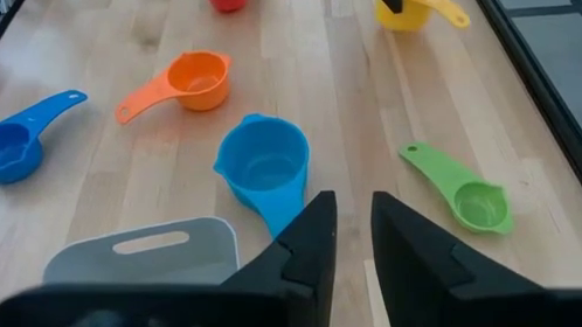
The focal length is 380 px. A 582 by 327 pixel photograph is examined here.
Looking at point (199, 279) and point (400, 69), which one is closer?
point (199, 279)

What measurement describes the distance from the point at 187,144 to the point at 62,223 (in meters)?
0.143

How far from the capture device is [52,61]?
0.537m

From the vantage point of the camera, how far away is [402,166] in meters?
0.404

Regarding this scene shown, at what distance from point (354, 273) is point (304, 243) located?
0.951ft

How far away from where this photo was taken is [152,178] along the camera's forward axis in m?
0.418

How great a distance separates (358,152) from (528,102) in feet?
0.740

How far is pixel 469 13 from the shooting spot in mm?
542

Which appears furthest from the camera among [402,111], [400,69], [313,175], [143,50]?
[143,50]

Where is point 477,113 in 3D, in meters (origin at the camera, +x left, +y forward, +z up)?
(-0.223, 0.436, 0.059)

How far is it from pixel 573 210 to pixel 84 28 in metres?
0.669

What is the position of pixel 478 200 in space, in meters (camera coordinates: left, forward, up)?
(-0.184, 0.362, -0.036)

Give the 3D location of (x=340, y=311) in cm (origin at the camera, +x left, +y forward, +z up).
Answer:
(-4.3, 32.8, -12.6)

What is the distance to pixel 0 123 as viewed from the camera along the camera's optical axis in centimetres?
43.0

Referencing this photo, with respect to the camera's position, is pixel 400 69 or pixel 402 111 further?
pixel 400 69

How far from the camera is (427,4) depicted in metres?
0.481

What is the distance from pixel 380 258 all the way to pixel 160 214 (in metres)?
0.336

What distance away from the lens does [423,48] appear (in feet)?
1.658

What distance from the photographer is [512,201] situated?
1.215 ft

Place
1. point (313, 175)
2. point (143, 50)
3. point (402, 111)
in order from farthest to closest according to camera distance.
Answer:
point (143, 50) → point (402, 111) → point (313, 175)

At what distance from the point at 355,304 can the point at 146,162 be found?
10.43 inches

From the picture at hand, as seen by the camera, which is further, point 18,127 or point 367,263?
point 18,127

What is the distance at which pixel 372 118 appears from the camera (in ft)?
1.454
